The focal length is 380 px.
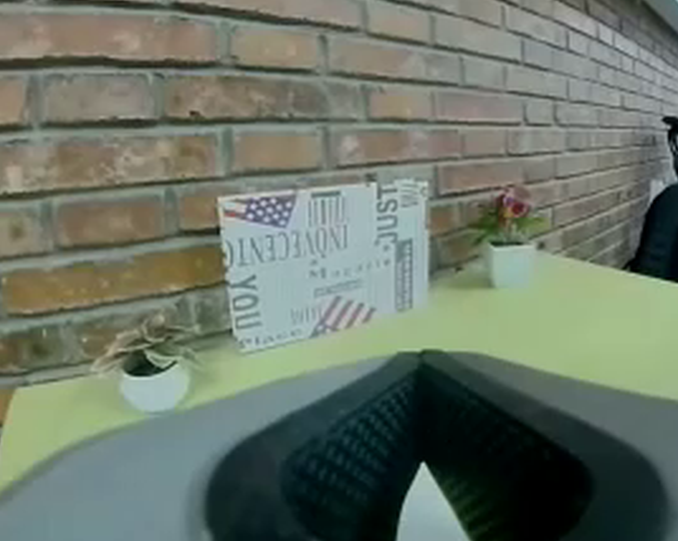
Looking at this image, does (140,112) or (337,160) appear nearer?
(140,112)

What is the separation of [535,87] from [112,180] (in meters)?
0.72

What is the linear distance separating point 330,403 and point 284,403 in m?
0.01

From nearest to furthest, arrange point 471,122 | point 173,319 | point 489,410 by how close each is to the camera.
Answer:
point 489,410, point 173,319, point 471,122

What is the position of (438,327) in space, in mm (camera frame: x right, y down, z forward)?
(119, 72, 463)

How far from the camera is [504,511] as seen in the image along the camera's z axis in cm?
8.3

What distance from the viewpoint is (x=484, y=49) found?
1.747ft

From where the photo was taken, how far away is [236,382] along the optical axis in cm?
38.8

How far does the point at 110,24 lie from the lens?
300mm

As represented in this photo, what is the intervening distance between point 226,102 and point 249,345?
0.26m

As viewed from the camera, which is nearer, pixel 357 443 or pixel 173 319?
pixel 357 443

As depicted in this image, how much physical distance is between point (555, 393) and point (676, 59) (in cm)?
198.3

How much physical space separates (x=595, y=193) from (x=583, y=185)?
0.285 feet

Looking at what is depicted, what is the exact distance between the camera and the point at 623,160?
3.011ft

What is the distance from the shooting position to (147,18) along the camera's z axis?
1.031ft

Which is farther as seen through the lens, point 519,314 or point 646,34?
point 646,34

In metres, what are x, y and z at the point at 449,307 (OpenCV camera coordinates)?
(0.147, 0.053, 0.511)

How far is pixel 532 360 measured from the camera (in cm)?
37.5

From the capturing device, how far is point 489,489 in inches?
3.46

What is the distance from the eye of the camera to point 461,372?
3.91 inches

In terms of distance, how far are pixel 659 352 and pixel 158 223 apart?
21.46 inches

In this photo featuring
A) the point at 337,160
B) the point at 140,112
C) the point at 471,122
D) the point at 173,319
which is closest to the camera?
the point at 140,112

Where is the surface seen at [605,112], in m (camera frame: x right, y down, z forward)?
(0.715, -0.399, 0.804)
